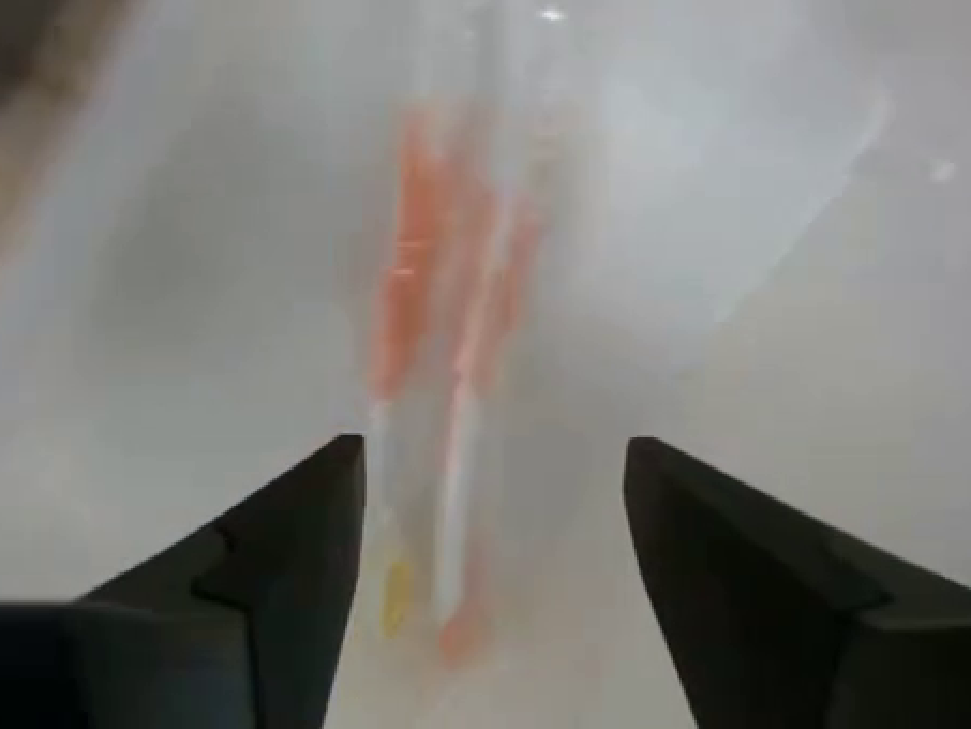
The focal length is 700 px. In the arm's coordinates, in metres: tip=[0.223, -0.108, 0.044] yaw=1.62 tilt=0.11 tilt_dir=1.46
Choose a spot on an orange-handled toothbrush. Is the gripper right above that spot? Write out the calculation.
Orange-handled toothbrush: at (406, 301)
Where the gripper would land: (452, 342)
Error right in the picture ~ -0.011 m
Error up in the picture ~ 0.010 m
Picture right, in the arm's axes = (cos(yaw), sin(yaw)) = (cos(1.62), sin(1.62)) = (-0.049, 0.999)
Picture up, in the arm's axes = (-sin(yaw), cos(yaw)) = (-0.999, -0.049)
Move = error right * picture right + error up * picture up = -0.011 * (-0.049, 0.999) + 0.010 * (-0.999, -0.049) = (-0.009, -0.011) m
New position = tip + move = (0.223, -0.108) + (-0.009, -0.011) = (0.214, -0.119) m
Distance to move = sqrt((-0.009)**2 + (-0.011)**2) = 0.014 m
Lined up (within 0.02 m)? 0.014 < 0.02, so yes
